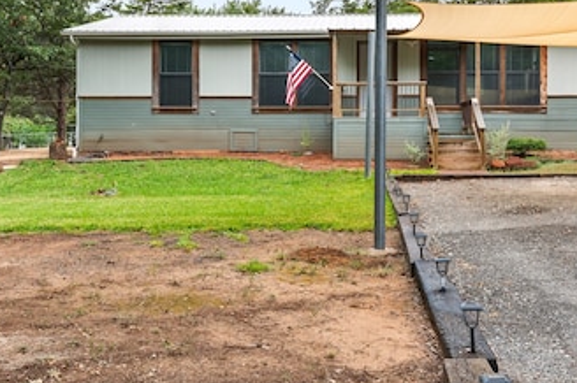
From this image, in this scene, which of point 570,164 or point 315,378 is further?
point 570,164

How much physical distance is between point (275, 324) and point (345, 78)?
12244 millimetres

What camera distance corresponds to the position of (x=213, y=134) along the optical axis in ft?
49.7

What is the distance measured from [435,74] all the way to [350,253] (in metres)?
10.8

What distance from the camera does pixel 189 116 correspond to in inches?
598

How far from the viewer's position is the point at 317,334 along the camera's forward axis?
3.29 m

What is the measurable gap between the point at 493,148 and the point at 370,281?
8589 mm

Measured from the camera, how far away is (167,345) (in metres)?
3.16

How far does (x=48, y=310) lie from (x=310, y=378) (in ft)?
6.08

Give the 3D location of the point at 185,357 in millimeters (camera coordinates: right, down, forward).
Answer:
(-468, 757, 2996)

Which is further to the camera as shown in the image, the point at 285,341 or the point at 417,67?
the point at 417,67

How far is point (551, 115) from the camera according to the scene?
14.6 m

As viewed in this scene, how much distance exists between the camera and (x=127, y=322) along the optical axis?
11.6 ft

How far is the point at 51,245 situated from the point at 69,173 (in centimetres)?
682

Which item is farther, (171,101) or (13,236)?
(171,101)

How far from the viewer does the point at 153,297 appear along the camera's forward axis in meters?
4.06

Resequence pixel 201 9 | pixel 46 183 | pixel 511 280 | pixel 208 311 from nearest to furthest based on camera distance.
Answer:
pixel 208 311, pixel 511 280, pixel 46 183, pixel 201 9

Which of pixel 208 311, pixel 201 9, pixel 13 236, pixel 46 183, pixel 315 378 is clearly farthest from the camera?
pixel 201 9

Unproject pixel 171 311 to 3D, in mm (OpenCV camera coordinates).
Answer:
(-666, 685, 3734)

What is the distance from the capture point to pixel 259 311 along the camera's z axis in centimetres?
371

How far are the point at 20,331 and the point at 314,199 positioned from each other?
17.4 feet

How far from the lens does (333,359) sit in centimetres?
295

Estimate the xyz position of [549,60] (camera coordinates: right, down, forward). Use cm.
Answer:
(610, -306, 1449)
